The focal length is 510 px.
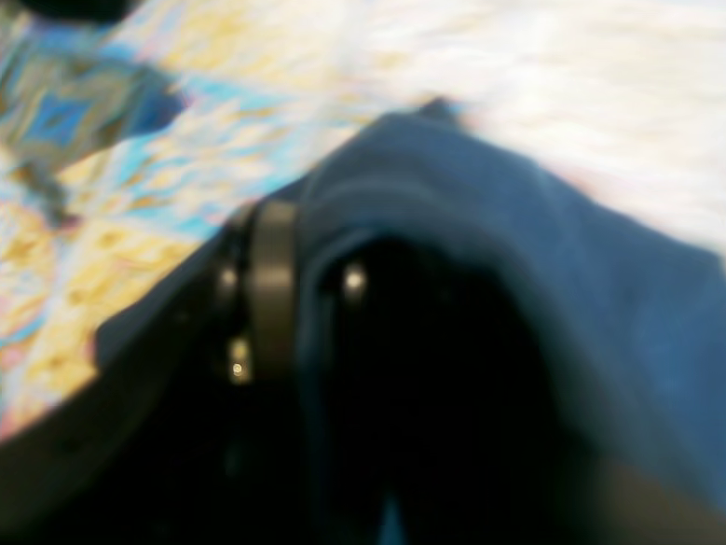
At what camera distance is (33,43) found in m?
0.245

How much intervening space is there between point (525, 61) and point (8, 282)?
0.863 feet

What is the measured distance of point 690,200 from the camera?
230mm

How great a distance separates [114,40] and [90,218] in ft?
0.307

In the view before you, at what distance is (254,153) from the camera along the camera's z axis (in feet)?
0.776

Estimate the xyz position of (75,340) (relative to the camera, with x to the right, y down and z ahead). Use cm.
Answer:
(-13.4, 3.2, 22.3)

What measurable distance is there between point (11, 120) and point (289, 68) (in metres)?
0.145

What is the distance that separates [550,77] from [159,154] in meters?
0.184

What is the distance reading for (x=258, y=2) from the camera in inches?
9.77

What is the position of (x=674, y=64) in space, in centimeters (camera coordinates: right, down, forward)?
(13.4, -9.1, 23.9)

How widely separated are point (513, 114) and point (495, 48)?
0.108ft

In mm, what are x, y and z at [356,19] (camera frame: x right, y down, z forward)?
(-4, -122, 245)

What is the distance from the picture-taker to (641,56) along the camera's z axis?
239 mm

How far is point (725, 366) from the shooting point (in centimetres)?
20.3

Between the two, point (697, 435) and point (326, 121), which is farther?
point (326, 121)

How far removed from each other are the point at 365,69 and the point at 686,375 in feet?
0.595

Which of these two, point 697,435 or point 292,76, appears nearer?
point 697,435

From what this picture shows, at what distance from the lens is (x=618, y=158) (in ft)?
0.765

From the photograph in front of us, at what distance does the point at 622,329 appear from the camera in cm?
20.3

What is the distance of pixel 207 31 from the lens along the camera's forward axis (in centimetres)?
24.6
